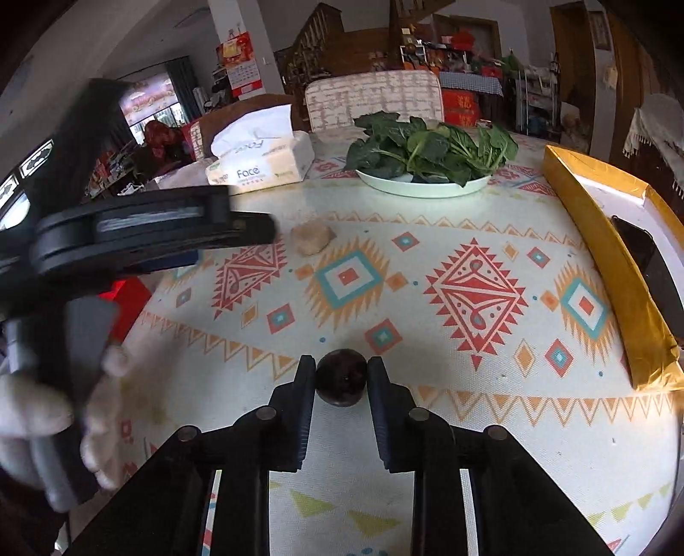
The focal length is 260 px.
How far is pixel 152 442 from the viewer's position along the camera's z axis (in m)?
0.126

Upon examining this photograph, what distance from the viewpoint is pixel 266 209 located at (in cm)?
29.2

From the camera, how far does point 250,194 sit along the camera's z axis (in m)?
0.335

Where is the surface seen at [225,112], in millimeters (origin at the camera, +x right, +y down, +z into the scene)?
(-399, -648, 702)

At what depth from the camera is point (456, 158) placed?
202 millimetres

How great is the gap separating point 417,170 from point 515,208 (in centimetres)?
10.8

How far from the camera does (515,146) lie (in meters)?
0.194

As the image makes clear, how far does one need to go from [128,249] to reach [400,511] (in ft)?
0.504

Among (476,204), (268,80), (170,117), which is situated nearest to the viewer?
(476,204)

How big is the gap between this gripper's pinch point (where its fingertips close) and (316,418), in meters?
0.031

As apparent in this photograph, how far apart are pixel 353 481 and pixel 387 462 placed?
0.051 meters

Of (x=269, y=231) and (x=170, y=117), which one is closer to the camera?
(x=269, y=231)

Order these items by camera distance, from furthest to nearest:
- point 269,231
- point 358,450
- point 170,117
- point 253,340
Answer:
1. point 170,117
2. point 253,340
3. point 269,231
4. point 358,450

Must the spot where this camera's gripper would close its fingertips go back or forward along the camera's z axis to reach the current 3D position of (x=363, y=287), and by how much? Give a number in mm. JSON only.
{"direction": "forward", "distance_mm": 51}

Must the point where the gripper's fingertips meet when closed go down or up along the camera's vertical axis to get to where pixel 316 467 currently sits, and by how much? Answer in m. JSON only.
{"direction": "down", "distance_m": 0.048}

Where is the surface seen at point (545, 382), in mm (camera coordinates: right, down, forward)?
(116, 49, 107)

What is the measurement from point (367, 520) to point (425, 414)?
2.61 inches

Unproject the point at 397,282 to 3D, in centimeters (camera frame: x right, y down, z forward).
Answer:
(4.1, -0.9, 17.8)

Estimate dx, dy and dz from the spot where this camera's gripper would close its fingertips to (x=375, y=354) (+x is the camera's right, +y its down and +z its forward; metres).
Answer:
(0.020, -0.003, 0.016)

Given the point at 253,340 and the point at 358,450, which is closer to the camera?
the point at 358,450

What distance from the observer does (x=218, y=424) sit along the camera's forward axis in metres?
0.132

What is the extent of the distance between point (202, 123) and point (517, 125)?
142.59 inches

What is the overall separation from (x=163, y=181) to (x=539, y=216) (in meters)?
0.934

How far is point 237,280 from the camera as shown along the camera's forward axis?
0.215 metres

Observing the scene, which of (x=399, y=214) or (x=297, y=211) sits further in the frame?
(x=297, y=211)

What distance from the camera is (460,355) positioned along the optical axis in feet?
0.436

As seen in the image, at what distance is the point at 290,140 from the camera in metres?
0.294
